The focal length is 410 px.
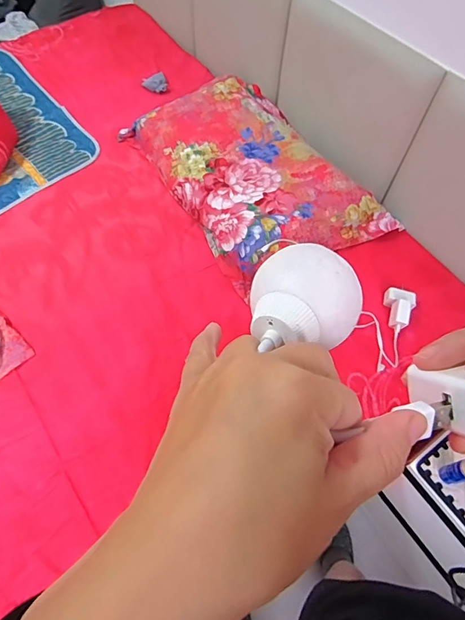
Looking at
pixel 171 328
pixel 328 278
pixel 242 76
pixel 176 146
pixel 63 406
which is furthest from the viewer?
pixel 242 76

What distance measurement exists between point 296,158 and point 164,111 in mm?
407

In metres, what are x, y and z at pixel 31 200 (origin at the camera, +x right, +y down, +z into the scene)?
(-0.547, -0.299, 1.099)

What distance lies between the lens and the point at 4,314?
942 mm

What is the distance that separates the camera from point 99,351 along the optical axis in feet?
3.011

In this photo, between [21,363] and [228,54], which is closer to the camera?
[21,363]

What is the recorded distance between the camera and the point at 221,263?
101.1cm

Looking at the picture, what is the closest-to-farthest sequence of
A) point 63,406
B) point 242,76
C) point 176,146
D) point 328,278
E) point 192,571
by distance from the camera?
1. point 192,571
2. point 328,278
3. point 63,406
4. point 176,146
5. point 242,76

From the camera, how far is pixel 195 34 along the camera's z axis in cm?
137.2

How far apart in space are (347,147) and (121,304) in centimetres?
73.9

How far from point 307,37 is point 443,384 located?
43.64 inches

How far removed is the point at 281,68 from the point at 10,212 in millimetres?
853

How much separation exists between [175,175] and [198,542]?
1.063 m

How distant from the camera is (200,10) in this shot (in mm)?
1290

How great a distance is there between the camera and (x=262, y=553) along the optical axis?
0.431 feet

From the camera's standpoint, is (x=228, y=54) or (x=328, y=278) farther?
(x=228, y=54)

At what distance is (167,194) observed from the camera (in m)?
1.122

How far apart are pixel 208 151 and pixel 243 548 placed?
1.082m

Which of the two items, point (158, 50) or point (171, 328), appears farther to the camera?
point (158, 50)

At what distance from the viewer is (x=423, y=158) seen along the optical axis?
37.40 inches

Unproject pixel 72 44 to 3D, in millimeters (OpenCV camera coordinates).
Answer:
(-567, -944, 1401)

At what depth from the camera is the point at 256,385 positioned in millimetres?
153

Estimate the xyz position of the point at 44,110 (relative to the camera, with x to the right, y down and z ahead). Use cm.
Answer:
(-59.1, -63.1, 125.7)
